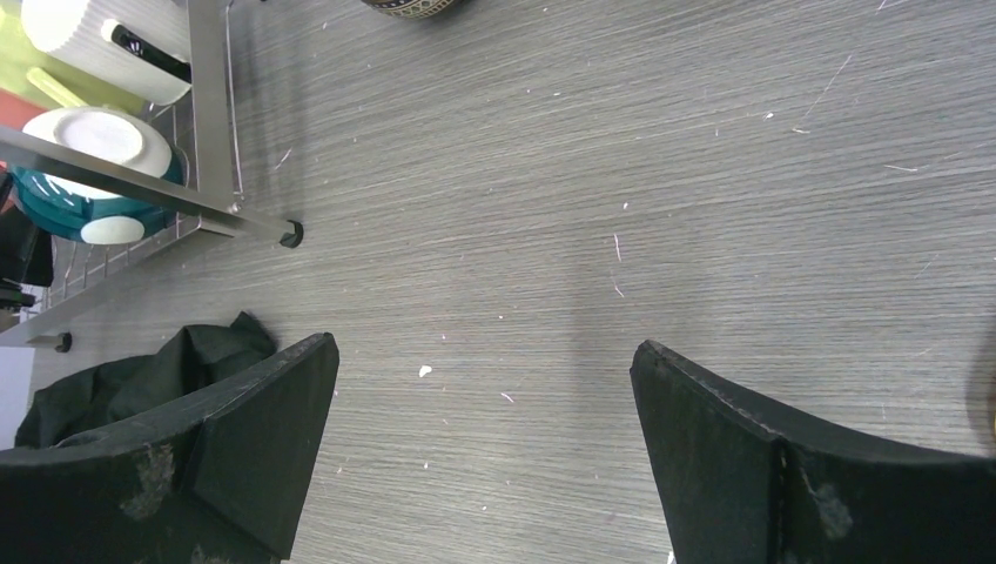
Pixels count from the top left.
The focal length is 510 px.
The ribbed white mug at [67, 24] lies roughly 0.432 m from the fingertips.
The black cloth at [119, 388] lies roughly 0.423 m from the fingertips.
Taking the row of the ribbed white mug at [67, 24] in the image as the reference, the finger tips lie below it.
